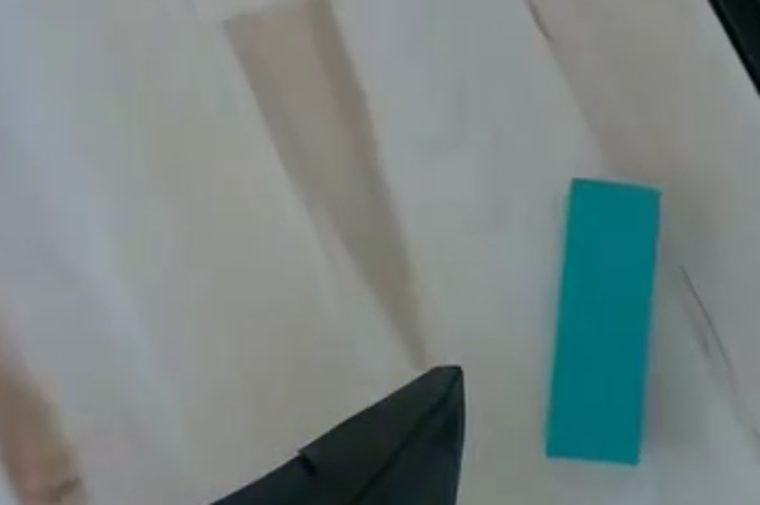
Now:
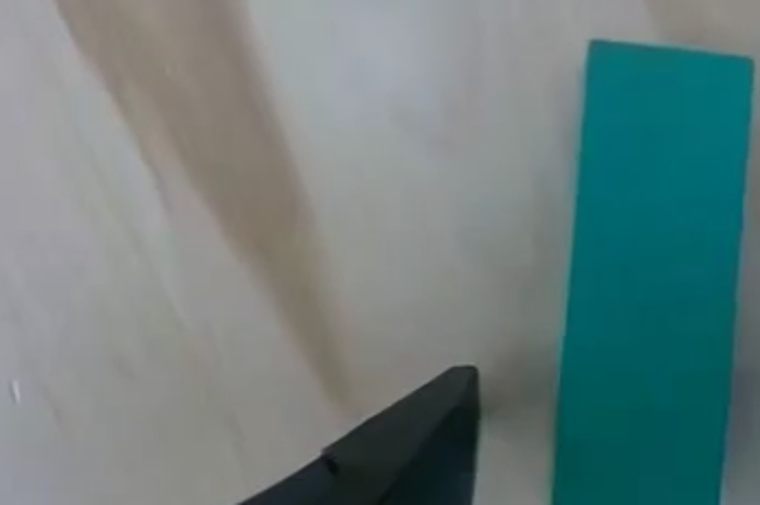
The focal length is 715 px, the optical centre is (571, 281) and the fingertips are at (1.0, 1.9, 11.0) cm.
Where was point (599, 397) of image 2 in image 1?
[575, 368]
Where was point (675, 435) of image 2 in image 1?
[617, 392]
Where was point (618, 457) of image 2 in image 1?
[585, 401]
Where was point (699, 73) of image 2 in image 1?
[630, 196]
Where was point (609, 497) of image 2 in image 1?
[580, 427]
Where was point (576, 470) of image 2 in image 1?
[562, 406]
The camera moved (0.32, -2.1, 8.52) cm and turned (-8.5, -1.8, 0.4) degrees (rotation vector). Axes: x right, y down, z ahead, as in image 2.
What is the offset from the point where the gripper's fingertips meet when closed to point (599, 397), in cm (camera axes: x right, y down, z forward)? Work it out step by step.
In image 1: (575, 368)
Lens distortion: small
Without the rotation = (575, 368) rotated by (8.5, 1.8, -0.4) degrees = (598, 261)
Disparity in y = 261 − 397 = -136 px
Pixels from centre = 261 − 281 = -20 px
Depth = (focal length × move down − pixels from centre × move ahead) ÷ disparity = (715 × (-2.1) − (-20) × 8.52) ÷ (-136) = (-1501.5 − (-170.4)) ÷ (-136) = -1331.1 ÷ (-136) = 9.8 cm
Right of the camera = (x − centre x) × depth ÷ focal length = (599 − 571) × 9.8 ÷ 715 = 0.4 cm
Down from the camera = (y − centre y) × depth ÷ focal length = (397 − 281) × 9.8 ÷ 715 = 1.6 cm
Offset = (right, down, depth) − fingertips = (0.4, 1.6, 9.8) − (1.0, 1.9, 11.0) = (-0.6, -0.3, -1.2) cm
Between the fingers? yes
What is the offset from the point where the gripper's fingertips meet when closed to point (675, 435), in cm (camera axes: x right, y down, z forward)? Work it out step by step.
In image 1: (617, 392)
Lens distortion: small
Without the rotation = (617, 392) rotated by (8.5, 1.8, -0.4) degrees = (639, 285)
Disparity in y = 285 − 435 = -150 px
Pixels from centre = 285 − 281 = 4 px
Depth = (focal length × move down − pixels from centre × move ahead) ÷ disparity = (715 × (-2.1) − 4 × 8.52) ÷ (-150) = (-1501.5 − 34.08) ÷ (-150) = -1535.58 ÷ (-150) = 10.2 cm
Right of the camera = (x − centre x) × depth ÷ focal length = (675 − 571) × 10.2 ÷ 715 = 1.5 cm
Down from the camera = (y − centre y) × depth ÷ focal length = (435 − 281) × 10.2 ÷ 715 = 2.2 cm
Offset = (right, down, depth) − fingertips = (1.5, 2.2, 10.2) − (1.0, 1.9, 11.0) = (0.5, 0.3, -0.8) cm
Between the fingers? yes
